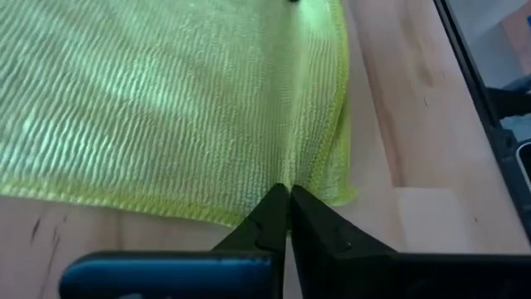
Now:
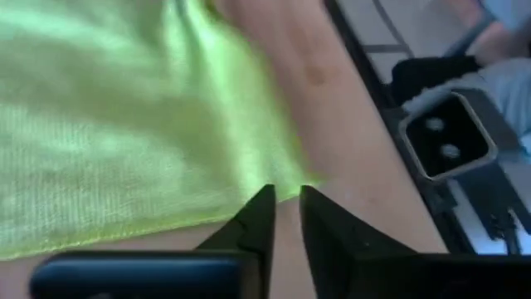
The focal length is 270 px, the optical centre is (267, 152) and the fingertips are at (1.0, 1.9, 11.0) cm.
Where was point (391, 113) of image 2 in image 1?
[496, 132]
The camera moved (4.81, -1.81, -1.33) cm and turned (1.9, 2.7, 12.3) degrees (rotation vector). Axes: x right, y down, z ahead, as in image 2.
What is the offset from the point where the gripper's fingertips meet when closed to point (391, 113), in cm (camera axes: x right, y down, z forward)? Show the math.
In image 1: (496, 132)
Lens distortion: small
Without the rotation = (496, 132) rotated by (-1.9, -2.7, -12.3) degrees = (466, 97)
Disparity in x = 466 - 391 = 75 px
Pixels from centre = 466 - 267 = 199 px
Depth = (focal length · move right - pixels from centre · move ahead) / disparity = (270 · 4.81 - 199 · (-1.33)) / 75 = (1298.7 - (-264.67)) / 75 = 1563.37 / 75 = 20.8 cm
Right of the camera = (x - centre x) · depth / focal length = (391 - 267) · 20.8 / 270 = 9.6 cm
Down from the camera = (y - centre y) · depth / focal length = (113 - 152) · 20.8 / 270 = -3.0 cm
From the fingertips = (right, down, depth) - fingertips = (9.6, -3.0, 20.8) - (1.0, 1.9, 11.0) = (8.6, -4.9, 9.8) cm
Between the fingers? no
